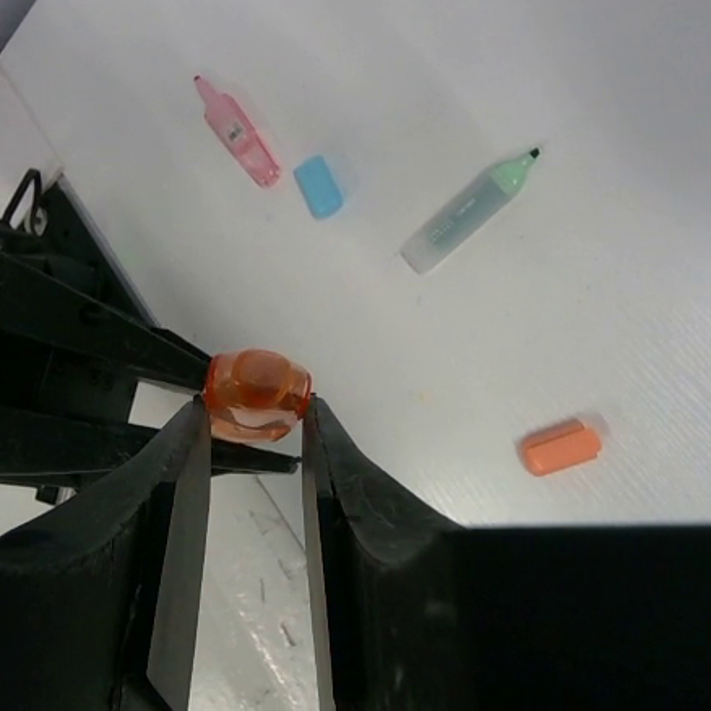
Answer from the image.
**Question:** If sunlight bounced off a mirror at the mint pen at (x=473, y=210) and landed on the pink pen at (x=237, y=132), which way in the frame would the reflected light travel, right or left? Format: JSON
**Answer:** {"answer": "left"}

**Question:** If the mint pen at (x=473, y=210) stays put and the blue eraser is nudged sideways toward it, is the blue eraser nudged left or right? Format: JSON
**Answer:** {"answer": "right"}

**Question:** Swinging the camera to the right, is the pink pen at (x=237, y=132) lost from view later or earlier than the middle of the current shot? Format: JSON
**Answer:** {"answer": "earlier"}

